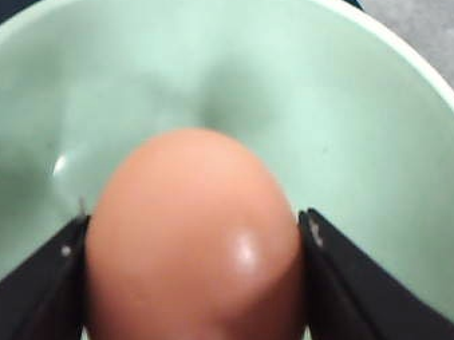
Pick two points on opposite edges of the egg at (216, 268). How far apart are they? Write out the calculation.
Actual size ≈ 3.7 cm
Opposite edges: (86, 268), (301, 268)
Size in pixels = 301 - 86 = 215 px
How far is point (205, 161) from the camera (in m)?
0.107
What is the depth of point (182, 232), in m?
0.097
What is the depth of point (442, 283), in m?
0.144
